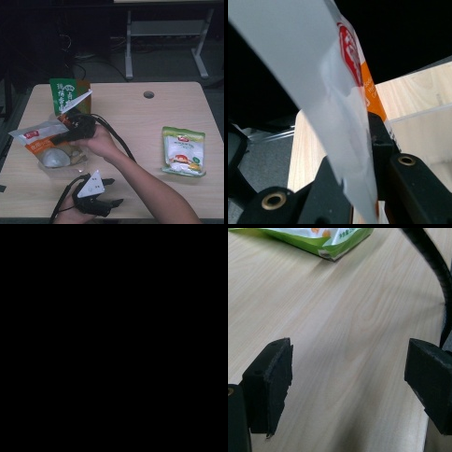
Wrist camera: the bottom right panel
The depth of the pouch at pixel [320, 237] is 244 millimetres.
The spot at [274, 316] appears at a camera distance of 200 millimetres.
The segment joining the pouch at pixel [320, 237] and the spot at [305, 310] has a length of 101 millimetres.
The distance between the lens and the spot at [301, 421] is 140 millimetres.
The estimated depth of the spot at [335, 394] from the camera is 154 millimetres.
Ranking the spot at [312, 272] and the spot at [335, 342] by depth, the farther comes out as the spot at [312, 272].
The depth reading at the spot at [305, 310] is 207 millimetres.
